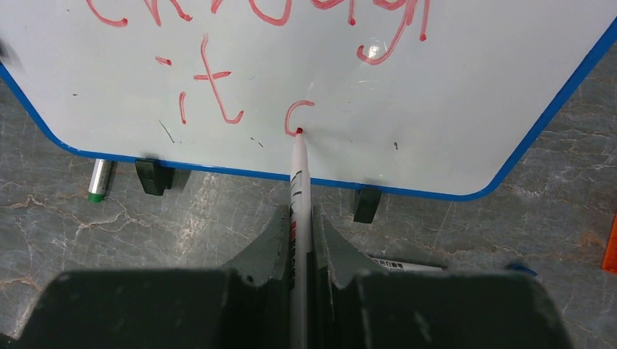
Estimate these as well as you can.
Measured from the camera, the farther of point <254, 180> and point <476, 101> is point <254, 180>.
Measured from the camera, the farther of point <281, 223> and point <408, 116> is point <408, 116>.
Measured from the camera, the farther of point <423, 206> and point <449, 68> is point <423, 206>.
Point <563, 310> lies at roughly 232mm from the camera.
